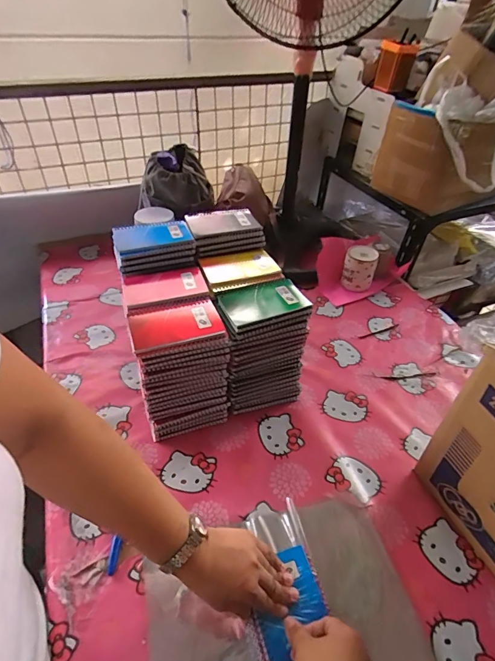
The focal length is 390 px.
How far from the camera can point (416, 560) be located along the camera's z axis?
21.33 inches

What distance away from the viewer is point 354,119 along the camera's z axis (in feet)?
3.748

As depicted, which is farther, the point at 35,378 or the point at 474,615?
the point at 474,615

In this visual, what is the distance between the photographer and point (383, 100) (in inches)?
39.99

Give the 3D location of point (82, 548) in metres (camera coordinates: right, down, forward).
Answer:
(-0.229, 0.305, 0.533)

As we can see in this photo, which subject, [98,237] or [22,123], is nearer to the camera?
[22,123]

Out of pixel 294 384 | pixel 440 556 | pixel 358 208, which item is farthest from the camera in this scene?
pixel 358 208

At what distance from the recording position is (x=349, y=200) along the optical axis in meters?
1.502

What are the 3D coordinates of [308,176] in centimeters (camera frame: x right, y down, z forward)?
(20.9, -52.9, 133.4)

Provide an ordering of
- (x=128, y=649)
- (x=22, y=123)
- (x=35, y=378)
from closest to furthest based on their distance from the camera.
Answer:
(x=35, y=378) → (x=128, y=649) → (x=22, y=123)

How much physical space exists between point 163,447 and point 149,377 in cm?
15.8

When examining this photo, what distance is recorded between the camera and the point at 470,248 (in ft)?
4.267

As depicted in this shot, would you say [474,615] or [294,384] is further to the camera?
[294,384]

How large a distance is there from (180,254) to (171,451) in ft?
1.130

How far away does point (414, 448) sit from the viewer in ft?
2.223

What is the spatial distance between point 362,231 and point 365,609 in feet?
3.955

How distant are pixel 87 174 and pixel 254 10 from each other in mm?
602

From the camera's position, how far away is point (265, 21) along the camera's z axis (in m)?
0.693

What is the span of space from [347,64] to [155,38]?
3.891ft

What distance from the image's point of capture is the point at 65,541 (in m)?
0.537

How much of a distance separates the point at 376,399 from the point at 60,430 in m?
0.586

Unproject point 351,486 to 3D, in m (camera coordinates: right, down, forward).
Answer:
(0.167, 0.252, 0.614)

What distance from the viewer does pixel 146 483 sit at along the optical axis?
0.393 metres
